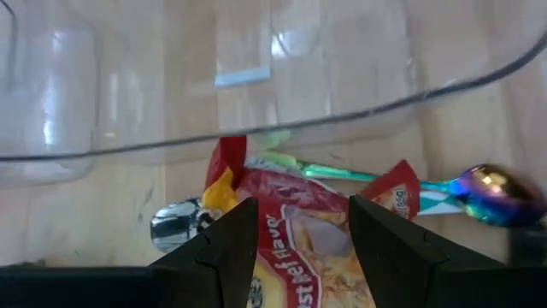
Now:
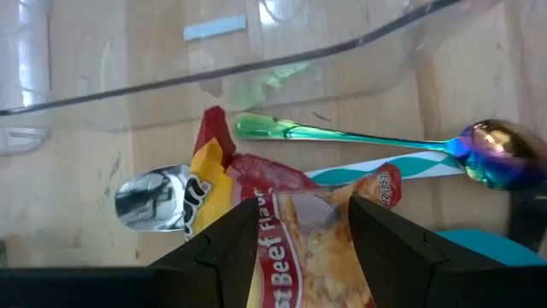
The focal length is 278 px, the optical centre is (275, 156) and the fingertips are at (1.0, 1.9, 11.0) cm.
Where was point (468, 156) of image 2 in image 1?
[468, 195]
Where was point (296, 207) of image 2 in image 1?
[311, 238]
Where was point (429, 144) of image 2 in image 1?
[432, 184]
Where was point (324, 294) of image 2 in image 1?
out of view
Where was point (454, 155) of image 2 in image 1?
[455, 194]
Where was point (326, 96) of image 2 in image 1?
[339, 139]
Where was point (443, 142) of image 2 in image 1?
[445, 183]
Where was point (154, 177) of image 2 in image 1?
[187, 205]
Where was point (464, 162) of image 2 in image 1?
[465, 200]
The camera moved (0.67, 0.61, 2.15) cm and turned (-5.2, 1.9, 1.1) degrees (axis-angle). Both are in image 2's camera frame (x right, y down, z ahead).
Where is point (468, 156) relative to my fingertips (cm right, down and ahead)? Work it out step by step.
Same point in image 1: (468, 195)
Lens distortion: small
With the camera's turn undone = (468, 195) rotated by (5.2, -1.9, -1.1) degrees = (454, 165)
Shift in x = 454 - 468 = -14 px
Pixels from centre = 454 - 275 = 179 px
Depth = (focal length × move right - pixels from centre × move ahead) / shift = (278 × 0.67 - 179 × 2.15) / (-14) = (186.26 - 384.85) / (-14) = -198.59 / (-14) = 14.2 cm
Right of the camera = (x - centre x) × depth / focal length = (468 - 275) × 14.2 / 278 = 9.9 cm
Down from the camera = (y - centre y) × depth / focal length = (156 - 156) × 14.2 / 278 = 0.0 cm
Offset = (right, down, depth) - fingertips = (9.9, 0.0, 14.2) - (1.0, 1.9, 11.0) = (8.9, -1.9, 3.2) cm
Would closing now pinch that exact spot? no
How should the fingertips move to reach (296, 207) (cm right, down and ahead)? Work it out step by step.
Same point in image 1: (311, 238)
Lens distortion: small
With the camera's turn undone = (311, 238) rotated by (5.2, -1.9, -1.1) degrees = (302, 210)
Shift in x = 302 - 296 = 6 px, too small to triangulate
Depth ≈ 10.5 cm
Right of the camera = (x - centre x) × depth / focal length = (296 - 275) × 10.5 / 278 = 0.8 cm
Down from the camera = (y - centre y) × depth / focal length = (207 - 156) × 10.5 / 278 = 1.9 cm
Offset = (right, down, depth) - fingertips = (0.8, 1.9, 10.5) - (1.0, 1.9, 11.0) = (-0.2, 0.0, -0.5) cm
Would closing now pinch that exact spot? yes
